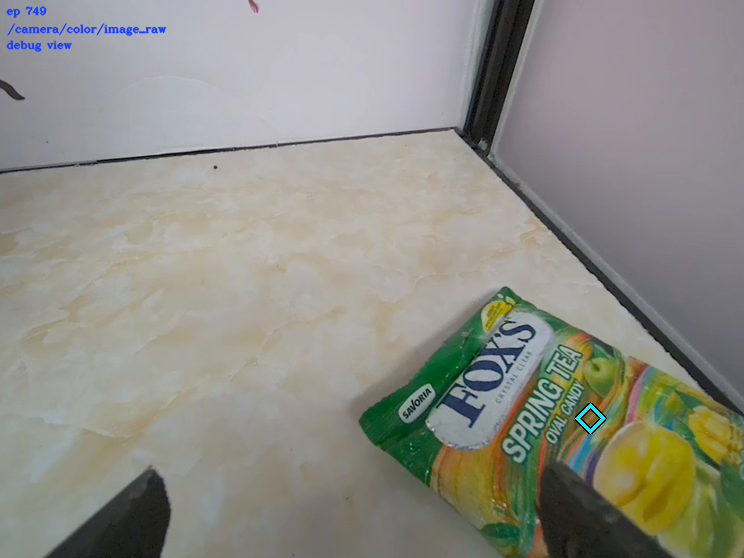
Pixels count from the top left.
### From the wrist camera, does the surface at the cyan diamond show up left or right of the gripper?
right

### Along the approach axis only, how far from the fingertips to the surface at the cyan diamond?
0.068 m

